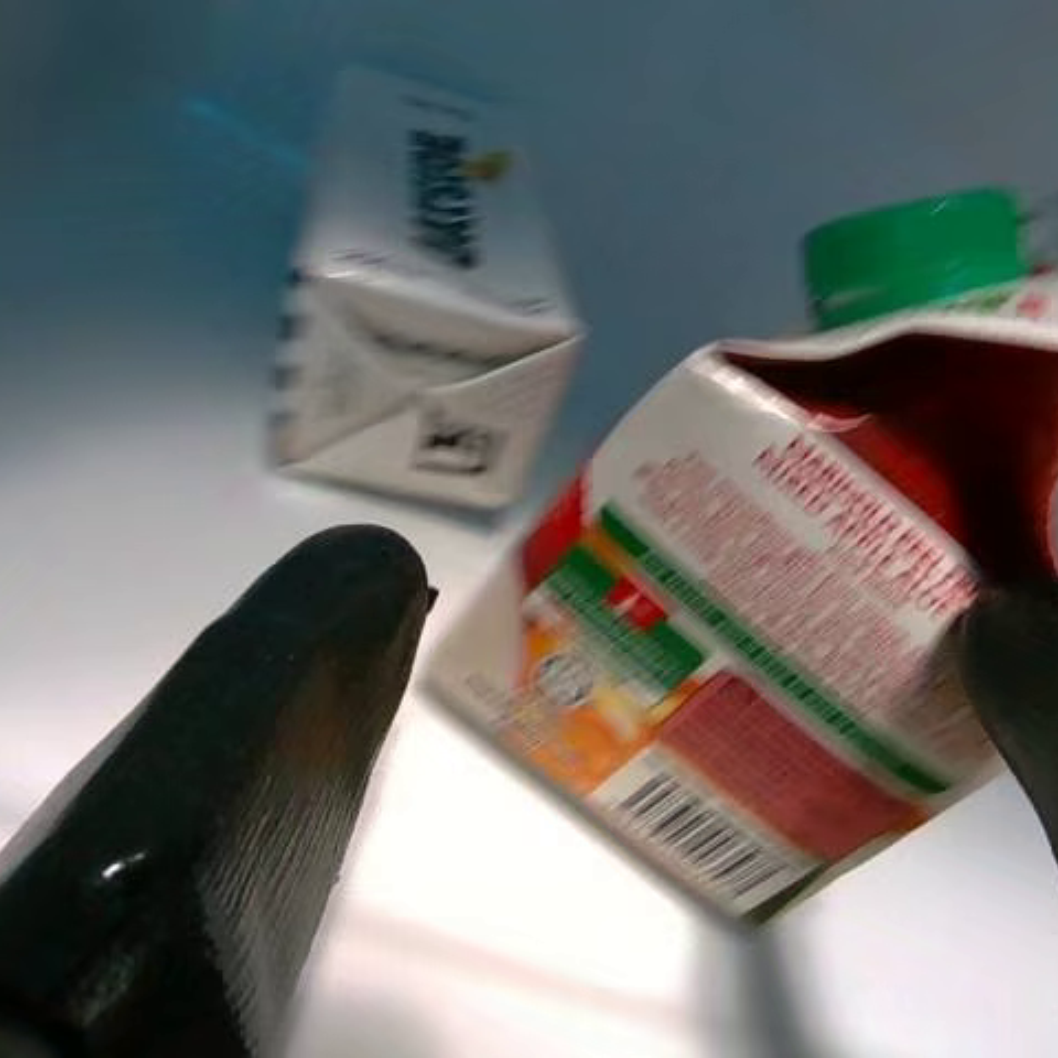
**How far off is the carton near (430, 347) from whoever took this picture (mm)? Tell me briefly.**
Estimated at 129 mm.

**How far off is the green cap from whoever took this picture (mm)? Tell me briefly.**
Estimated at 102 mm.

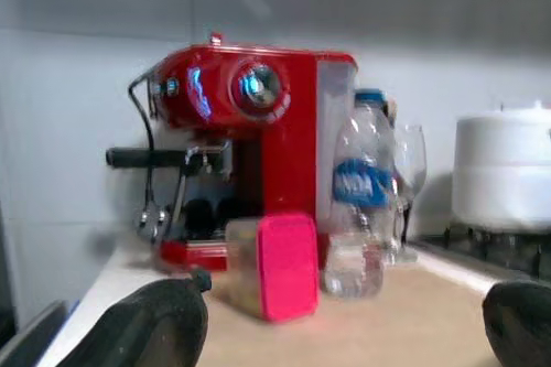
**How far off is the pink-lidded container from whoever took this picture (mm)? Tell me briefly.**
Estimated at 345 mm.

